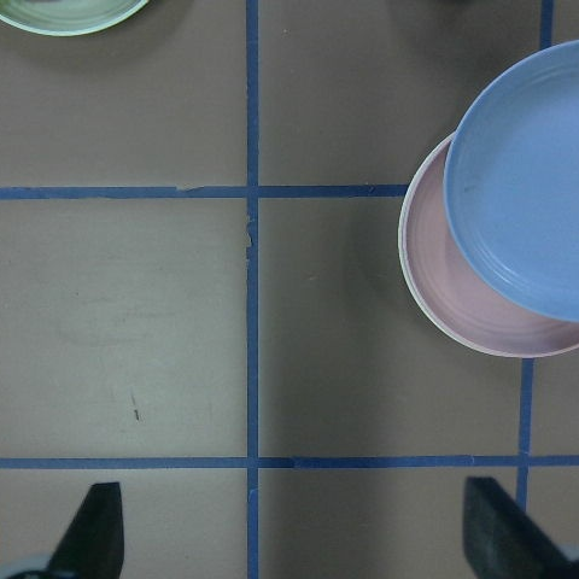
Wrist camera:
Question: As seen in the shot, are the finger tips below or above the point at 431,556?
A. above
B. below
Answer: A

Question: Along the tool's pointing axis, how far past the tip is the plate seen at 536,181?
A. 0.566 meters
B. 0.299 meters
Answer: B

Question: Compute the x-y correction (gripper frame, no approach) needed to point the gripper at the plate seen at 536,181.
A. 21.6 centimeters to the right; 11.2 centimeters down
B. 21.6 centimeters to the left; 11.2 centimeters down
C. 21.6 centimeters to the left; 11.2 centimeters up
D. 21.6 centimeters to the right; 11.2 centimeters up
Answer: D

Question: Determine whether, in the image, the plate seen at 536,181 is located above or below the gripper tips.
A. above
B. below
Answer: A

